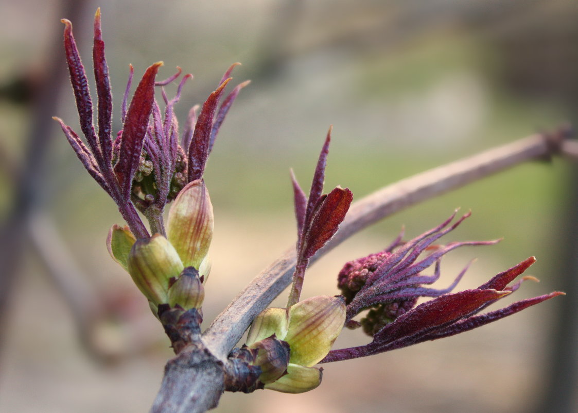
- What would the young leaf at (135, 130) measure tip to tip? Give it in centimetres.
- around 1.9 cm
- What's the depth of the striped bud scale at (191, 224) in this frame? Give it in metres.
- around 0.108 m
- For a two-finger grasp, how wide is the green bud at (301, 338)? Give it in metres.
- around 0.011 m
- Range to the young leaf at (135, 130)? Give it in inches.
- around 4.1 in
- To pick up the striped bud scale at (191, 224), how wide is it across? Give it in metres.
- around 0.006 m
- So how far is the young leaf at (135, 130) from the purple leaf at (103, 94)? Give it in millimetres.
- around 6 mm
